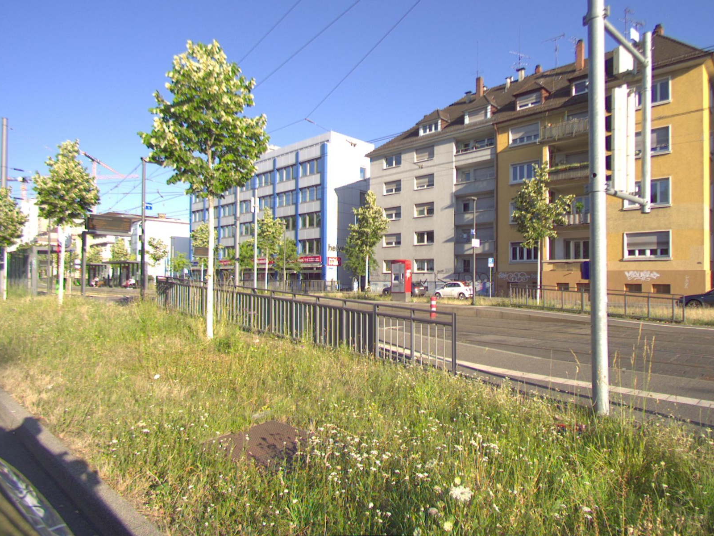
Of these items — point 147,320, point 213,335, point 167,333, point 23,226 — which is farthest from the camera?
point 23,226

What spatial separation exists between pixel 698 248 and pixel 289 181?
4618cm

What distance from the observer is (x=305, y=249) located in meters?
57.4

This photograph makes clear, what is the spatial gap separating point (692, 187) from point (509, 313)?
20.3 metres

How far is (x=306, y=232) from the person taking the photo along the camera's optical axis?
57266mm

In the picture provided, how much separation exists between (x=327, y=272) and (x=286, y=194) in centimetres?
1319

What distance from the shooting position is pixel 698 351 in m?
8.44

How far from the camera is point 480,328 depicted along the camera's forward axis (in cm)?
1225

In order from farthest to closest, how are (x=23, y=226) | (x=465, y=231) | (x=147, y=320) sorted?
(x=465, y=231) → (x=23, y=226) → (x=147, y=320)

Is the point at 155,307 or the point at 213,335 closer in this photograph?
the point at 213,335

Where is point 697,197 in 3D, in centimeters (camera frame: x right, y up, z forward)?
(2102, 421, 2668)

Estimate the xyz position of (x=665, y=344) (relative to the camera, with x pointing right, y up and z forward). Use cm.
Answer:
(672, -162, 946)

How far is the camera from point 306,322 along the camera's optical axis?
26.5ft

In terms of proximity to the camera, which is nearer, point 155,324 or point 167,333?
point 167,333

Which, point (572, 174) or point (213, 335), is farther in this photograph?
point (572, 174)

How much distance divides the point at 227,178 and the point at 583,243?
108 feet

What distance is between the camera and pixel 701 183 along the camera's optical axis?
87.3 feet

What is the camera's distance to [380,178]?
48500 millimetres

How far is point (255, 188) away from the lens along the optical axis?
376 inches

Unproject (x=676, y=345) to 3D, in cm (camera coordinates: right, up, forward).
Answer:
(680, -160, 922)

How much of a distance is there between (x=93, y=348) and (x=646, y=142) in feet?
31.1

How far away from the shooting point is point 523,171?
1470 inches

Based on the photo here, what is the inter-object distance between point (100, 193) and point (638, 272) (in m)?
30.6
